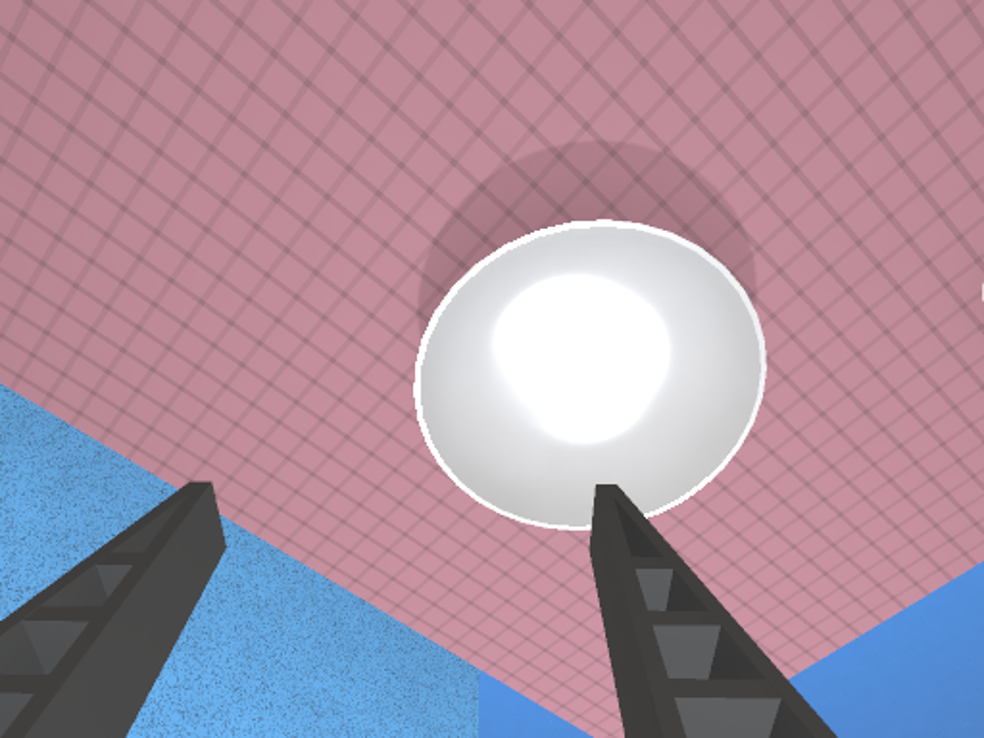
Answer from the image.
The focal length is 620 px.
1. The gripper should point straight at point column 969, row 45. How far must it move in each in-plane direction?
right by 10.1in / up by 3.7in
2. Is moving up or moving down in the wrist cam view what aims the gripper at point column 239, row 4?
up
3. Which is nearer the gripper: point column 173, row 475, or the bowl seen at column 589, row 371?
the bowl seen at column 589, row 371
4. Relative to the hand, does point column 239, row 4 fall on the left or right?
left
